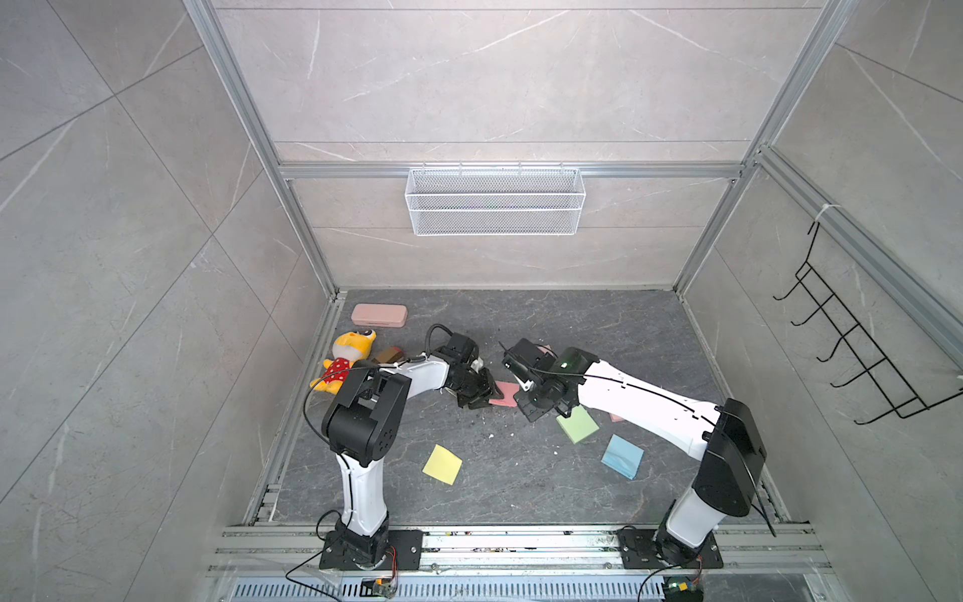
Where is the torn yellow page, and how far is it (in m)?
(442, 464), 0.867 m
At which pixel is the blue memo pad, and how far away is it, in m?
(625, 457), 0.866 m
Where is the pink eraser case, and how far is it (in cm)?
(392, 315), 112.6 cm
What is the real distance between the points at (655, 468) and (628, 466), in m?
0.07
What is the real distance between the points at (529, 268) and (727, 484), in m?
0.87
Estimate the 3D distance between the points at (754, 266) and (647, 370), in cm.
38.1
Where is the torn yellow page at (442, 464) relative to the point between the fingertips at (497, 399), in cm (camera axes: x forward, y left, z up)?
-8.9, 13.3, -13.5
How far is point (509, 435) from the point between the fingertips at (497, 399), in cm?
9.7
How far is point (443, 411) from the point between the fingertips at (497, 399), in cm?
14.5
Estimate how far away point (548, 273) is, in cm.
123.1
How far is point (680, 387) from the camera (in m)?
1.00
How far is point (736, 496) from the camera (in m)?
0.45
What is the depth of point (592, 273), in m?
1.24
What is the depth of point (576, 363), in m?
0.58
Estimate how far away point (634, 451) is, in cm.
88.1
